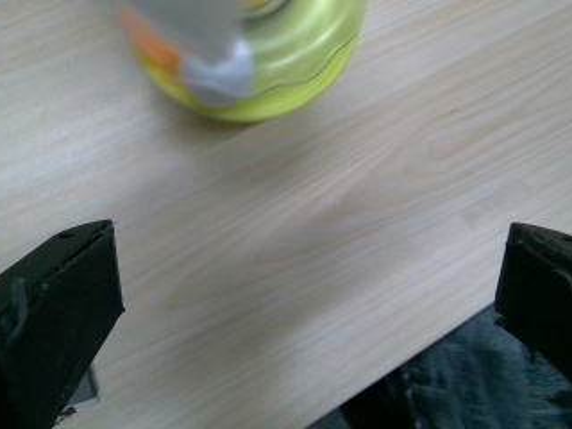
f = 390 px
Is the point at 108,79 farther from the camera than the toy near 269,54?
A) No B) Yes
B) Yes
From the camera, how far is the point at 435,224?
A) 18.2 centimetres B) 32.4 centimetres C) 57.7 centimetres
A) 18.2 centimetres
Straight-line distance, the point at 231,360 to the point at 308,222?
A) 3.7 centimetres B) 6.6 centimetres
B) 6.6 centimetres
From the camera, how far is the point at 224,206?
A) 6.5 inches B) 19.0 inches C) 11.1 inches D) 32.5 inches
A) 6.5 inches
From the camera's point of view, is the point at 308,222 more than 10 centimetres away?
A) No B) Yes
B) Yes
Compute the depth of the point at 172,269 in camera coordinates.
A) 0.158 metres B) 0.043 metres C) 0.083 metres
A) 0.158 metres
